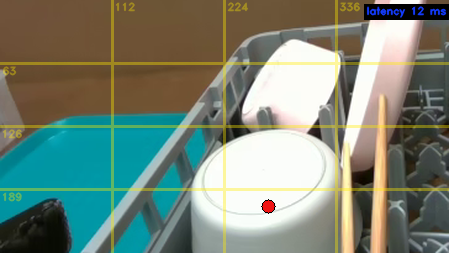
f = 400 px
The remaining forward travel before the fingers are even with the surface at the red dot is 0.105 m.
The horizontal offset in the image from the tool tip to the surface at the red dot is 0.005 m right.
